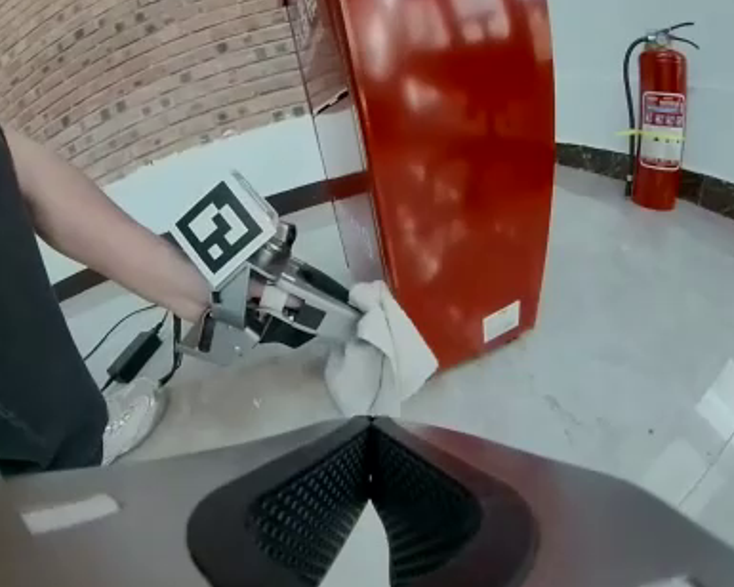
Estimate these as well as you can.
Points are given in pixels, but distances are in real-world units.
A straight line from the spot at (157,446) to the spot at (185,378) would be 13 cm long.
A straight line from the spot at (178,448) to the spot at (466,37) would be 53 cm long.
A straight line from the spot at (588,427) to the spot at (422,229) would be 27 cm long.
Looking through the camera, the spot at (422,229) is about 23 cm away.
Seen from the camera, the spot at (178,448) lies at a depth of 33 cm.
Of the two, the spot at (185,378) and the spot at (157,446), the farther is the spot at (185,378).
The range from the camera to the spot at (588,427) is 24 cm.
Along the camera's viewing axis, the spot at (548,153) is 22 cm out.
